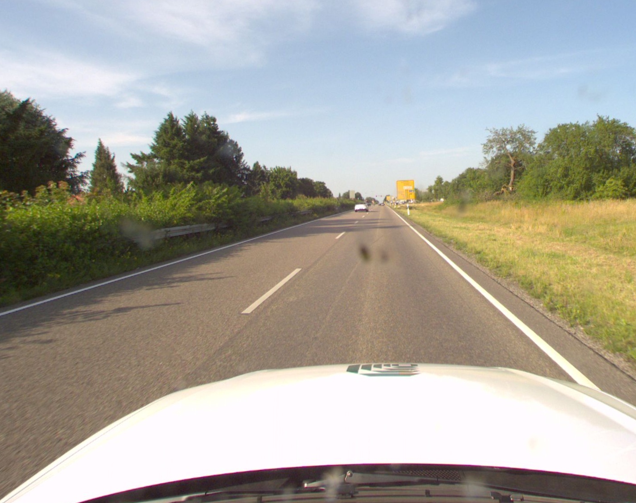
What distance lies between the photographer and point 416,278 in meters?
8.37

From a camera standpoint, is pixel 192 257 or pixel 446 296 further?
pixel 192 257

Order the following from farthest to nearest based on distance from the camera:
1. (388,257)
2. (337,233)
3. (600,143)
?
(600,143)
(337,233)
(388,257)

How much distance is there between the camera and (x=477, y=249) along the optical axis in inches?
483

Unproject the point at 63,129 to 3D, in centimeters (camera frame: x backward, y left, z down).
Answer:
(-4413, 2389, -1173)

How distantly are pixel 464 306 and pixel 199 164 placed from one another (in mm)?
58625

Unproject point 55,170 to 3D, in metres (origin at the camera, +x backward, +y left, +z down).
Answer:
(-38.73, 21.32, -6.80)

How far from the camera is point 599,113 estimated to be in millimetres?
37209

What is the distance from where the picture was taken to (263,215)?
24891 millimetres

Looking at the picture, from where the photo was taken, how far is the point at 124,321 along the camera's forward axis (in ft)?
20.6

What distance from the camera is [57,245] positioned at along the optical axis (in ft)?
32.1

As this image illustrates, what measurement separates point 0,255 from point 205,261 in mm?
4754

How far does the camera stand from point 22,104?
3979 centimetres

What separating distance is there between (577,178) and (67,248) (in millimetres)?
39768

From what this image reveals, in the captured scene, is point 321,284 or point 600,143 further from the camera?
point 600,143

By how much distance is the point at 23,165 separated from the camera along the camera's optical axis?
114 ft

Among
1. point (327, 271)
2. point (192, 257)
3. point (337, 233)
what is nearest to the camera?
point (327, 271)

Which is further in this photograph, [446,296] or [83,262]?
[83,262]

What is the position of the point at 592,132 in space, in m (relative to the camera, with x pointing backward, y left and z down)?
(-39.33, -27.60, -11.60)

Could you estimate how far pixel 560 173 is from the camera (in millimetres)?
36774

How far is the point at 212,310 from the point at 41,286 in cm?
387

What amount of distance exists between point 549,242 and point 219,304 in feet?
38.9

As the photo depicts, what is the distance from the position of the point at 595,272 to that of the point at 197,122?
7381cm
